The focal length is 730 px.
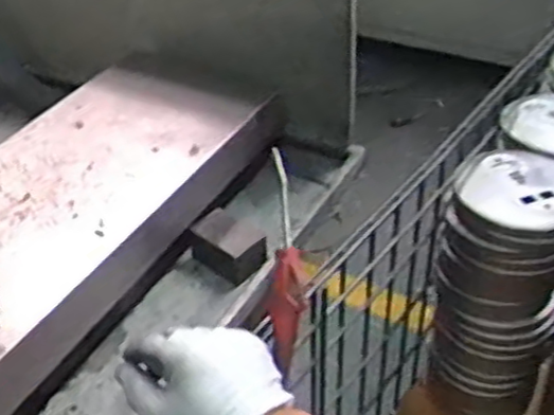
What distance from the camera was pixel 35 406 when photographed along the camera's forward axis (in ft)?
2.321

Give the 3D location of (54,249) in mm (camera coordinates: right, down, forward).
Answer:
(-229, 43, 742)

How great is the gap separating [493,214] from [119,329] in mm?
416

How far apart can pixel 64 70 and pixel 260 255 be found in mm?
617

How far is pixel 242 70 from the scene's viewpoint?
3.559 feet

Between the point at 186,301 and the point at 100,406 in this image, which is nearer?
the point at 100,406

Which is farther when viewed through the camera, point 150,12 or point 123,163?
point 150,12

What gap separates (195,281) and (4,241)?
225mm

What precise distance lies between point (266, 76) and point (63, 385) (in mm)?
536

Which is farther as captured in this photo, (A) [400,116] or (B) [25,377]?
(A) [400,116]

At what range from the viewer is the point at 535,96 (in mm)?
873

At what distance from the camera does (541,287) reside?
2.511 ft

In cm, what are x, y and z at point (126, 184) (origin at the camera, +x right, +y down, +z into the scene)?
(-16.9, -2.6, 81.4)

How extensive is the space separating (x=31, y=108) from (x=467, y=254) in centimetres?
77.0

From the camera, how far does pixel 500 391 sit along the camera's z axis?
2.828 ft

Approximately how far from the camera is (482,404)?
877 mm

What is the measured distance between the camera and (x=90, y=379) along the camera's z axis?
2.474 ft

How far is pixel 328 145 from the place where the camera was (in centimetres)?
103.1

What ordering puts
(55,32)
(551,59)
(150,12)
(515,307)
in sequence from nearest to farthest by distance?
(515,307), (551,59), (150,12), (55,32)

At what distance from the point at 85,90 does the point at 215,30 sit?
0.210 m

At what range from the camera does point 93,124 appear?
917 millimetres

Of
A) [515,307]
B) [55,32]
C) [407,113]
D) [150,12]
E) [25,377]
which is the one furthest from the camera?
[407,113]

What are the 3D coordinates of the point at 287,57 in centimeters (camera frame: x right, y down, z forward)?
(1.5, -21.1, 102.7)
